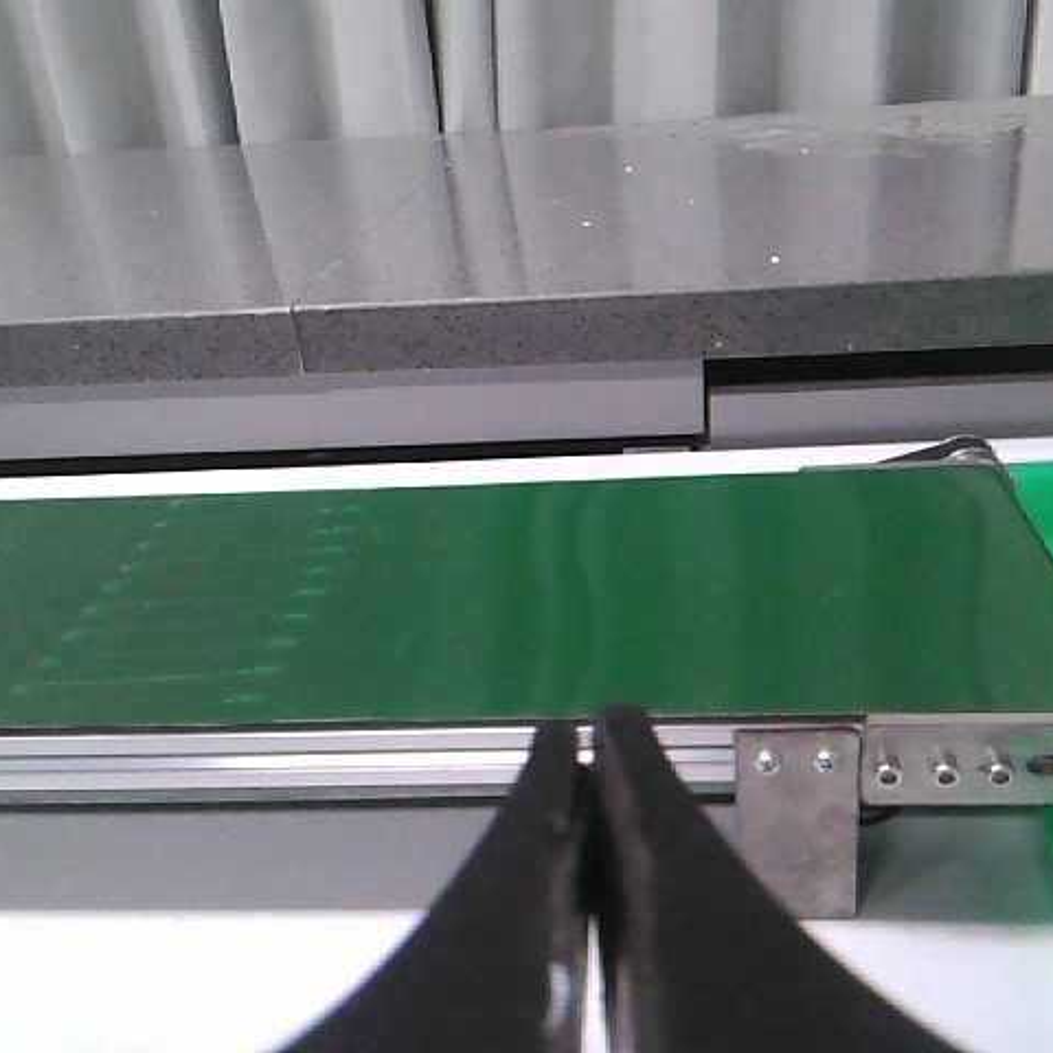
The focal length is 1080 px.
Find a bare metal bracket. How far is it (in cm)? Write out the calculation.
Position in the image: (795, 773)
Edges: (738, 821), (858, 821)
Size in the image = 858 - 738 = 120 px
Real size: about 3.3 cm
Depth = focal length * real size / size in the image = 1080 * 3.3 / 120 = 29.7 cm
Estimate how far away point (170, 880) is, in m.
0.354
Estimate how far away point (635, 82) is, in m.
1.130
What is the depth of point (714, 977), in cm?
6.8
